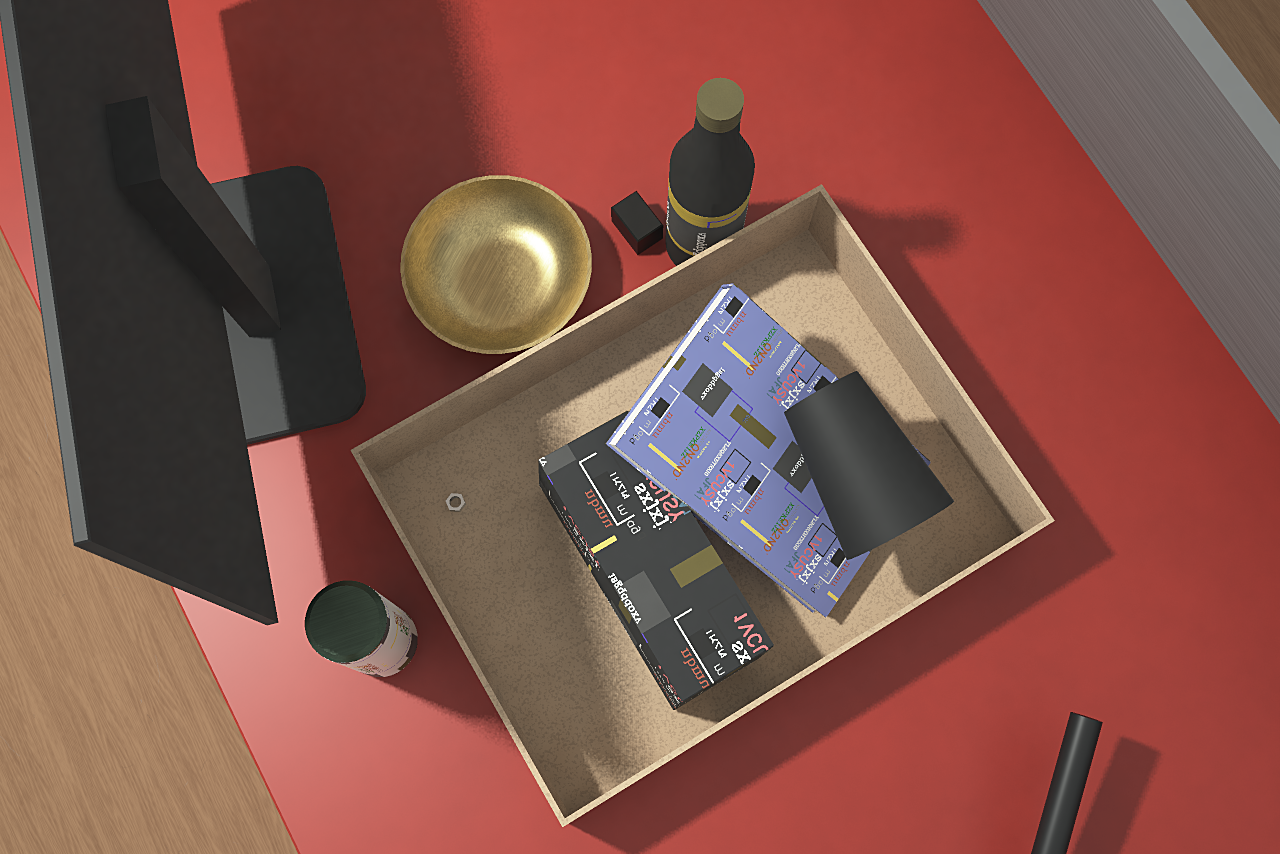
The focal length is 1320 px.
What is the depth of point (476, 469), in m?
1.01
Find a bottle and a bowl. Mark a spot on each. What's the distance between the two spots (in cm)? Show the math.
Bottle: pixel (709, 174), depth: about 89.9 cm
Bowl: pixel (496, 264), depth: about 105.3 cm
Difference in the image plane: about 16.7 cm
Depth difference = 105.3 - 89.9 = 15.4 cm
Total distance = sqrt(difference in the image plane^2 + depth difference^2) = sqrt(16.7^2 + 15.4^2) = 22.7 cm
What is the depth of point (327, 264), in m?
1.05
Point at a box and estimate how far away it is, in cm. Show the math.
Location: (652, 567)
Edges: (579, 437), (724, 679)
Span in pixels = sqrt((724 - 579)^2 + (679 - 437)^2) = 282 px
True span: about 19.7 cm
Distance from the camera = focal length * true span / span in pixels = 1320 * 19.7 / 282 = 92.2 cm
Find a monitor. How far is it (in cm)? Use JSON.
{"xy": [162, 297], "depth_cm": 81.3}
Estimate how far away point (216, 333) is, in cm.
93.1
